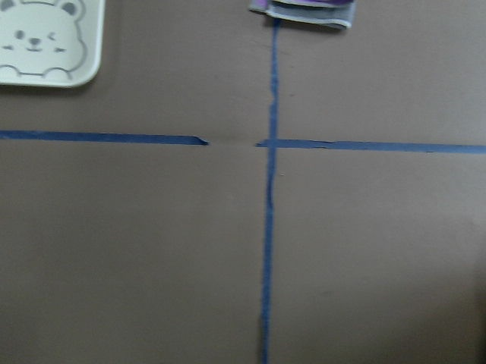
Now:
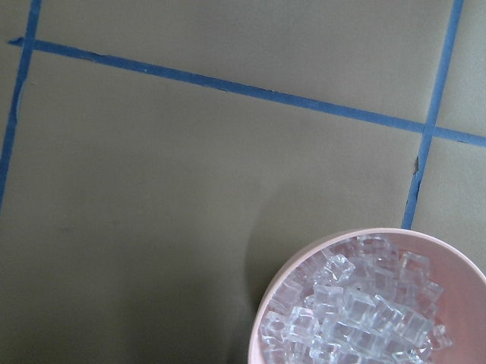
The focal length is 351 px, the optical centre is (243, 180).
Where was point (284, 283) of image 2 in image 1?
out of view
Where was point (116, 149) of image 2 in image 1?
[356, 216]
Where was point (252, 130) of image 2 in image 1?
[458, 180]
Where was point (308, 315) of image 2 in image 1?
out of view
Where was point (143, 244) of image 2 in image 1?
[392, 292]
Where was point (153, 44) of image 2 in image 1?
[370, 126]
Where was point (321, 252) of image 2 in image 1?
out of view
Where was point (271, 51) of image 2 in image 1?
[460, 115]
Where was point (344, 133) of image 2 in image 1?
out of view
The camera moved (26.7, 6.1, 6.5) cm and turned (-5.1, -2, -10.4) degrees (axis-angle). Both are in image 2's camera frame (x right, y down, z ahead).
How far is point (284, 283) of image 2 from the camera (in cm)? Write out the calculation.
In image 1: out of view, so can't triangulate
Depth by eye ≈ 31.6 cm
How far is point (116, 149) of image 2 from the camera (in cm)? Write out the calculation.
In image 1: (356, 216)
Lens distortion: small
Corrected for the turn = (356, 216) rotated by (5.1, 2, 10.4) degrees = (363, 206)
Disparity in x = 363 − 116 = 247 px
Pixels from centre = 363 − 243 = 120 px
Depth = (focal length × move right − pixels from centre × move ahead) / disparity = (351 × 26.7 − 120 × 6.5) / 247 = (9371.7 − 780) / 247 = 8591.7 / 247 = 34.8 cm
